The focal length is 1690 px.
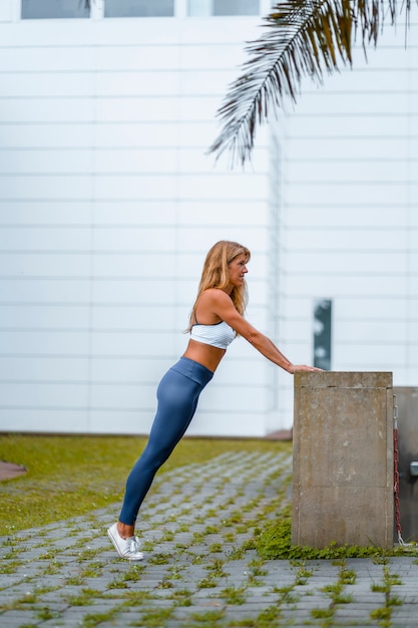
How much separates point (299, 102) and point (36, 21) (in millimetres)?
5882

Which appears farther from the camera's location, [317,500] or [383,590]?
[317,500]

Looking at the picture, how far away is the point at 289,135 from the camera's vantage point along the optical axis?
35832mm

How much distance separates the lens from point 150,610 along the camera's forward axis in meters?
7.85

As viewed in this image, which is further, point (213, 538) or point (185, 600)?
point (213, 538)

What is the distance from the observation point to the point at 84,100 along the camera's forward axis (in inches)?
1332

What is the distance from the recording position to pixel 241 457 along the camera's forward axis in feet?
81.6

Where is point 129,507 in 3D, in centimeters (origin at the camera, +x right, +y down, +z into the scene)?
(-49, 119, 1039)

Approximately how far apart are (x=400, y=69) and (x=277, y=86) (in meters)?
22.6

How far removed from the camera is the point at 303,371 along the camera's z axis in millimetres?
10357

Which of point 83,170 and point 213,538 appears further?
point 83,170

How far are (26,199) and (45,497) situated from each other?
18.4 meters

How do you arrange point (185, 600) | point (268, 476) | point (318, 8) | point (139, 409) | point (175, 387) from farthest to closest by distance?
point (139, 409)
point (268, 476)
point (318, 8)
point (175, 387)
point (185, 600)

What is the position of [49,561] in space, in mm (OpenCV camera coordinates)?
(-964, 1495, 10214)

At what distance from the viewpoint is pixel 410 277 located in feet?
116

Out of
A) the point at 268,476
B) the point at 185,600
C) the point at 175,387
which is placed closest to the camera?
the point at 185,600

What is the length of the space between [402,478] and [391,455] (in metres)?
1.46

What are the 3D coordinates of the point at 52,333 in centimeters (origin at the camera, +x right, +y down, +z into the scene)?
(-314, 39, 3393)

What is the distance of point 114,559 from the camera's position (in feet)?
34.1

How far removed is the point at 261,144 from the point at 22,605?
25297mm

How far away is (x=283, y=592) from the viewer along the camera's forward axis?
27.8ft

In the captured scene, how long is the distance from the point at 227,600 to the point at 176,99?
84.7ft

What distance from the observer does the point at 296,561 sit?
10071 millimetres
